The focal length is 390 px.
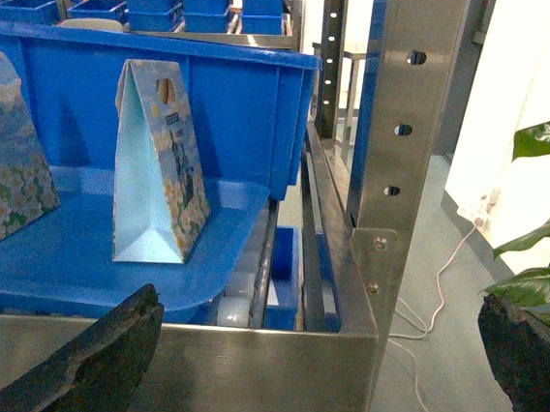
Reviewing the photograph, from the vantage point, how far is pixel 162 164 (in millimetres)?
291

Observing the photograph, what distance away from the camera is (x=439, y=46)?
9.69 inches

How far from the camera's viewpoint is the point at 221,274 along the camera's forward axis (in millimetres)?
263

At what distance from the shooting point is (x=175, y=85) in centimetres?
35.0

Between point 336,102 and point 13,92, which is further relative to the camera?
point 336,102

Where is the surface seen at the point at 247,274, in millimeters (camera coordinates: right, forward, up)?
(-22, 316, -55)

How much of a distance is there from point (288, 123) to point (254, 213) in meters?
0.130

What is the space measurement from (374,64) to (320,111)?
2.083 ft

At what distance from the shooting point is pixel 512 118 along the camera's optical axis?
149.9cm

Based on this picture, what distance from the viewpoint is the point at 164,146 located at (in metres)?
0.299

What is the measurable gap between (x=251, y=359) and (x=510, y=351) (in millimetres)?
149

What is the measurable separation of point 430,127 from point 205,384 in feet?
0.729

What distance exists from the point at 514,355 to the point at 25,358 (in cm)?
24.0

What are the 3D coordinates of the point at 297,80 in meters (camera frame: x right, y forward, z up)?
(0.025, 0.417, 0.135)

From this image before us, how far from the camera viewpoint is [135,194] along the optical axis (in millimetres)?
297

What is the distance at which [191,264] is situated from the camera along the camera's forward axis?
1.054 ft

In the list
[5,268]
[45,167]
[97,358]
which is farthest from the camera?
[45,167]

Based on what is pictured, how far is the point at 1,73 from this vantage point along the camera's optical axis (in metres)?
0.356

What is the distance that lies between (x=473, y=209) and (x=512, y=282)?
97.3 centimetres

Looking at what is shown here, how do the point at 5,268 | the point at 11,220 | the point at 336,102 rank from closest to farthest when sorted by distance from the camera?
the point at 5,268, the point at 11,220, the point at 336,102

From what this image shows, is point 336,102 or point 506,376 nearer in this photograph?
point 506,376

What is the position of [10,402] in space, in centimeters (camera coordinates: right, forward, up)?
(-4.2, 6.3, -3.2)

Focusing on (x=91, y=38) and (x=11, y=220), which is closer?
(x=11, y=220)
